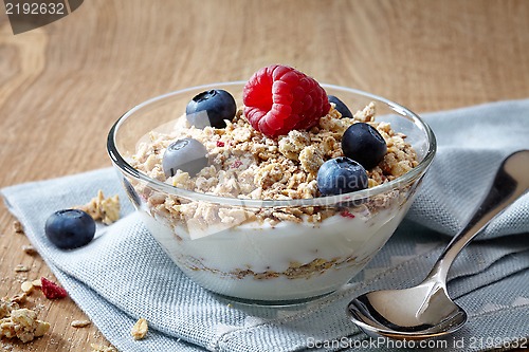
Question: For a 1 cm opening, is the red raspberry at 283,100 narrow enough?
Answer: No.

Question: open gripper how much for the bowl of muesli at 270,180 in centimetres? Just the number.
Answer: 10.6

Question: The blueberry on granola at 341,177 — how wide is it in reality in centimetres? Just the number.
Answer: 1.7

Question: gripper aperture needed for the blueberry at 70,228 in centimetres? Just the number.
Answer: 2.0

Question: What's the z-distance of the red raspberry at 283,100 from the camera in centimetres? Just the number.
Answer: 44.7

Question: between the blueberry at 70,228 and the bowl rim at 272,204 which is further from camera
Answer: blueberry

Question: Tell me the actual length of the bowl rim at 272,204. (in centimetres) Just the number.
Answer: 11.1

